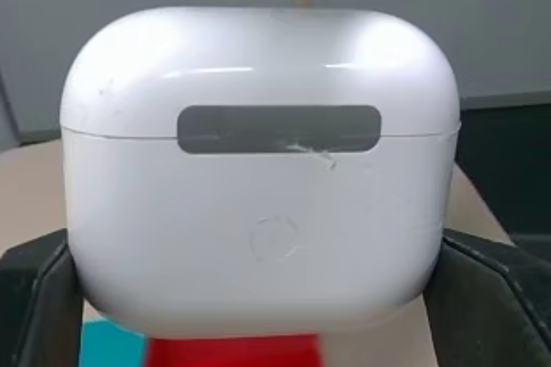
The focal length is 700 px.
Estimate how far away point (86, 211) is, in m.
0.088
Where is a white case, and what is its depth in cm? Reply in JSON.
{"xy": [288, 227], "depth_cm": 8.7}
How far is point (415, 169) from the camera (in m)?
0.084
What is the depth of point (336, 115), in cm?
8.3
